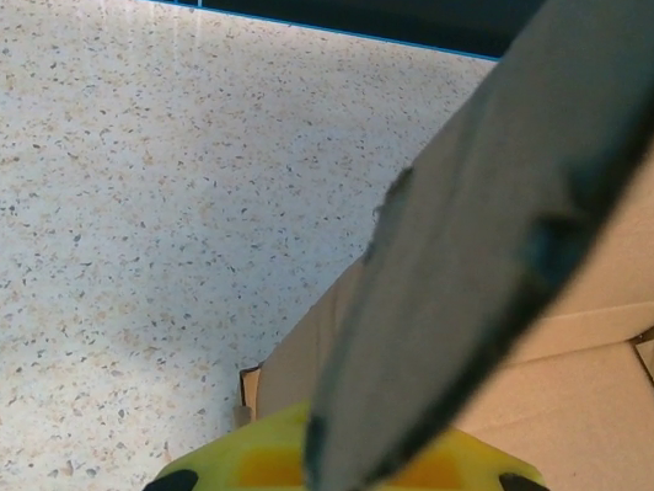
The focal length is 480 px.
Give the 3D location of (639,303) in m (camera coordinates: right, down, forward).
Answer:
(0.167, 0.031, 0.249)

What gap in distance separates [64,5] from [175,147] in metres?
0.140

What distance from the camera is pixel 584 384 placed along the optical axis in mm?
276

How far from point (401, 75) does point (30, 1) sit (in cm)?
27.4

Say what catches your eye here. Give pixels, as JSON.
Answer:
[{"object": "yellow gridded moulding", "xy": [267, 479]}]

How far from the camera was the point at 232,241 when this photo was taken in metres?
0.283

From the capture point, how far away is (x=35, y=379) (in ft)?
0.729

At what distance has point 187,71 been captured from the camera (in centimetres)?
33.6

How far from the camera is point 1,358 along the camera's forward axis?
0.730ft

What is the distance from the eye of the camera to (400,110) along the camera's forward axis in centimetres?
37.7

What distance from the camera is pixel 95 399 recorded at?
225 millimetres

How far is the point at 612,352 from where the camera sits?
0.963 feet

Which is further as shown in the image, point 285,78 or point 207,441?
point 285,78

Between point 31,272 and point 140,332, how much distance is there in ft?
0.207

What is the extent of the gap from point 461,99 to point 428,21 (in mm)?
83

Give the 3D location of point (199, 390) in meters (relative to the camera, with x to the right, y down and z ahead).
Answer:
(-0.063, 0.072, 0.239)

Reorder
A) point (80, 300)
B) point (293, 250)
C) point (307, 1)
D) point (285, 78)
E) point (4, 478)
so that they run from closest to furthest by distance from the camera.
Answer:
point (4, 478), point (80, 300), point (293, 250), point (285, 78), point (307, 1)

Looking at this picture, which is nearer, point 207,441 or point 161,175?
point 207,441
